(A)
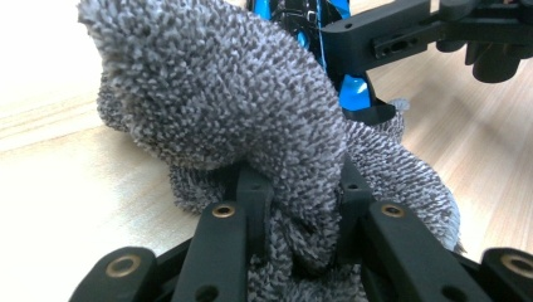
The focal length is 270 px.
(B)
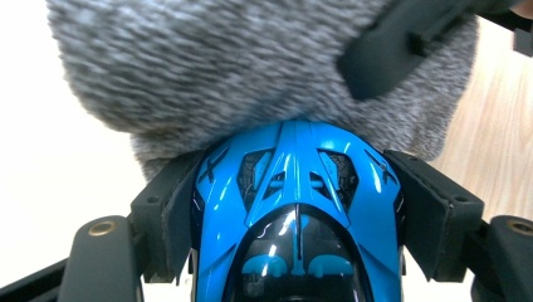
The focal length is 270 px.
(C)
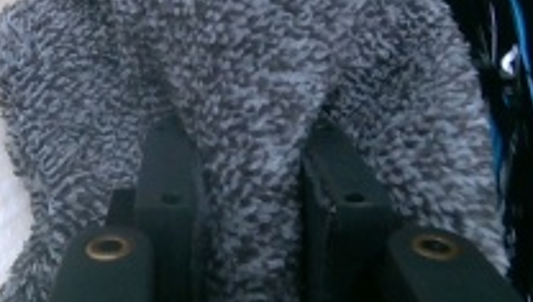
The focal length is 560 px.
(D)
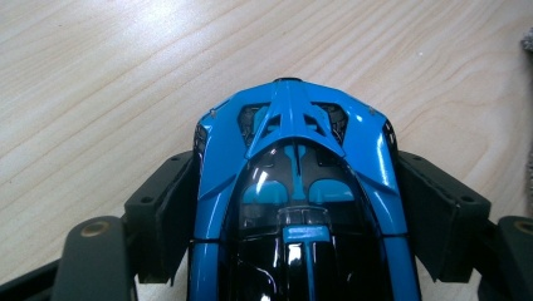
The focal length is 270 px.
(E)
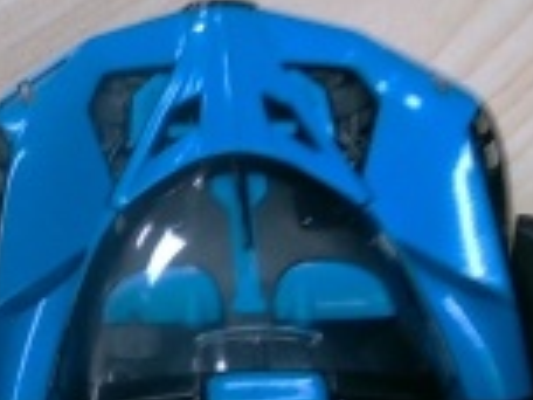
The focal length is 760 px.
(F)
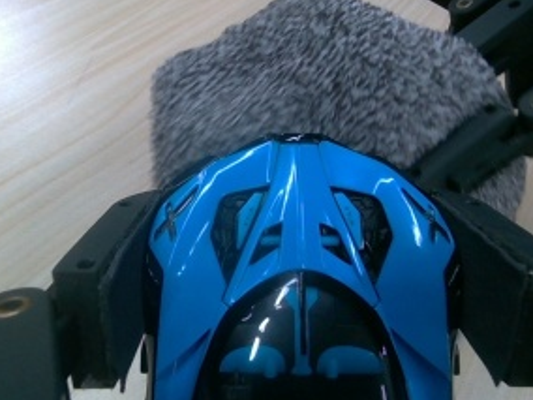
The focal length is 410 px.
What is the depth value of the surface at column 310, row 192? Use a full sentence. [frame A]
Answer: The surface at column 310, row 192 sits 0.069 m from the camera.
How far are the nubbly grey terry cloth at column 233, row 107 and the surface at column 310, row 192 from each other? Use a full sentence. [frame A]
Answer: The nubbly grey terry cloth at column 233, row 107 and the surface at column 310, row 192 are 0.029 m apart.
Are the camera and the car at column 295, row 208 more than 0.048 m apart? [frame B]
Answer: Yes
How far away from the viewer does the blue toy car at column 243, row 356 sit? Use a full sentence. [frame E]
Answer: The z-distance from the camera to the blue toy car at column 243, row 356 is 0.074 m.
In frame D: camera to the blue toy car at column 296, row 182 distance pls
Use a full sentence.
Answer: The distance from the camera to the blue toy car at column 296, row 182 is 0.075 m.
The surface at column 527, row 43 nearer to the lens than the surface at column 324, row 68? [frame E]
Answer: No
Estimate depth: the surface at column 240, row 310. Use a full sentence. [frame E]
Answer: Seen from the camera, the surface at column 240, row 310 lies at a depth of 0.076 m.
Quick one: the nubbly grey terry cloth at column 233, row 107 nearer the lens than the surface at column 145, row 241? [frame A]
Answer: Yes
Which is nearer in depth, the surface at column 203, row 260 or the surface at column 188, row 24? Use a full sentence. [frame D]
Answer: From the camera's viewpoint, the closer of the surface at column 203, row 260 and the surface at column 188, row 24 is the surface at column 203, row 260.
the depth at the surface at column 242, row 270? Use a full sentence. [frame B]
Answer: The surface at column 242, row 270 appears at a camera distance of 0.068 m.
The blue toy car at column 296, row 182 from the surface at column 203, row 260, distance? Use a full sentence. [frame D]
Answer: Going straight from the blue toy car at column 296, row 182 to the surface at column 203, row 260 covers 0.031 m.
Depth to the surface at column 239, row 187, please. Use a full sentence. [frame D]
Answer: Looking through the camera, the surface at column 239, row 187 is about 0.075 m away.
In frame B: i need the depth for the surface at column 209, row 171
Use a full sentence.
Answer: Looking through the camera, the surface at column 209, row 171 is about 0.078 m away.
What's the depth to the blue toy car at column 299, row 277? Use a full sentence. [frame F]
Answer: The blue toy car at column 299, row 277 lies at roughly 0.072 m from the camera.
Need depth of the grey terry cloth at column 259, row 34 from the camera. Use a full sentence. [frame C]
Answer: The camera sees the grey terry cloth at column 259, row 34 at a depth of 0.078 m.
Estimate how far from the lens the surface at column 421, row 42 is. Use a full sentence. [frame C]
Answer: The distance from the camera to the surface at column 421, row 42 comes out to 0.094 m.
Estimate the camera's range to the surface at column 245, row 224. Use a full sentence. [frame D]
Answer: The surface at column 245, row 224 is at a depth of 0.072 m.
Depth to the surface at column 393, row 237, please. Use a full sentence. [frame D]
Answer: By my estimate, the surface at column 393, row 237 is 0.069 m from the camera.
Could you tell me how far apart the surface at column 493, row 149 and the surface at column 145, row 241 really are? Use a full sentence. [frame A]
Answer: The segment joining the surface at column 493, row 149 and the surface at column 145, row 241 has a length of 0.224 m.
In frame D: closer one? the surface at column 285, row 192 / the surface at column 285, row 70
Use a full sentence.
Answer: Between the surface at column 285, row 70 and the surface at column 285, row 192, the nearer to the camera turns out to be the surface at column 285, row 192.
